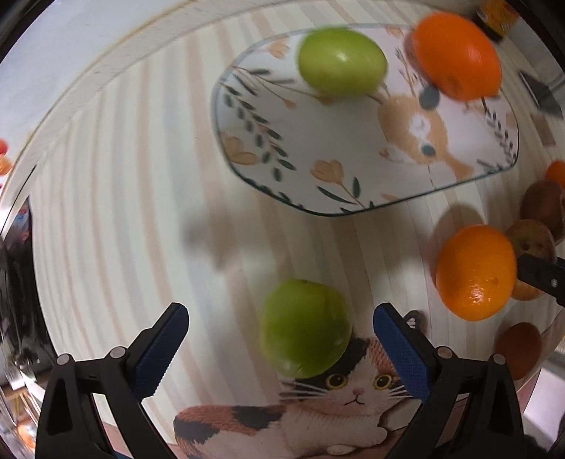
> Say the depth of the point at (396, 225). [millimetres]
146 mm.
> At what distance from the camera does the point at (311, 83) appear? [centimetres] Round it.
13 cm.
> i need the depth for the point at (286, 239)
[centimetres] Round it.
15 cm.
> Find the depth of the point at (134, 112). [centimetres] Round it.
18 cm.
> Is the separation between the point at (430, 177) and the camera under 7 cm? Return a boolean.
False
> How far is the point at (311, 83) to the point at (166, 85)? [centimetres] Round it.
16 cm.
